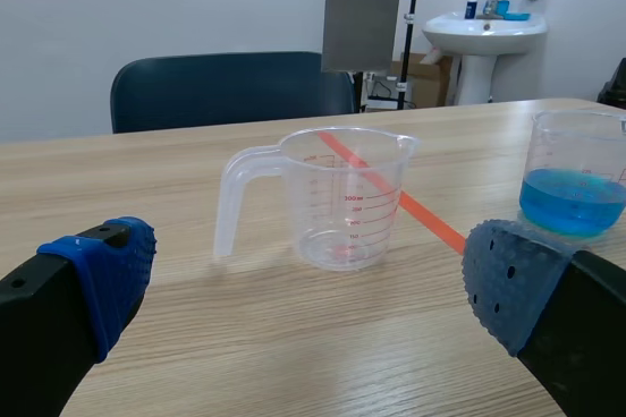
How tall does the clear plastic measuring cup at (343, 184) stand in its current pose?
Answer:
3.5 in
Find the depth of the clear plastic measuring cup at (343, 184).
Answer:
11.4 in
